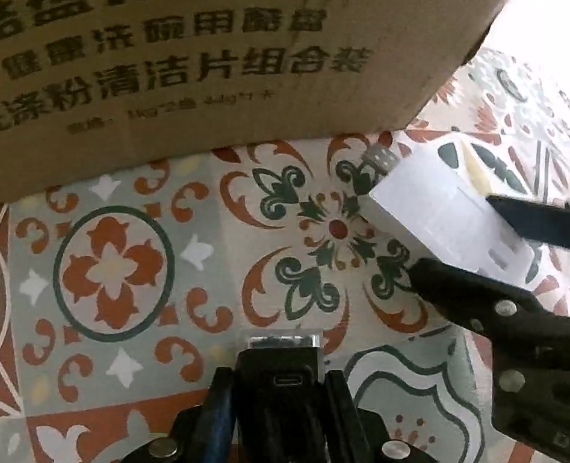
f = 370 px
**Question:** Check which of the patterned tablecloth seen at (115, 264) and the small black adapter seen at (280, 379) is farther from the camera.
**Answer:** The patterned tablecloth.

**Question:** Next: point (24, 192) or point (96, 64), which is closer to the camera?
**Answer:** Point (96, 64).

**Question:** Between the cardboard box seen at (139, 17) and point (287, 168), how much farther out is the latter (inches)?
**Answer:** 3.2 inches.

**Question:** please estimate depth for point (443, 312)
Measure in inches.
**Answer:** 4.9 inches.

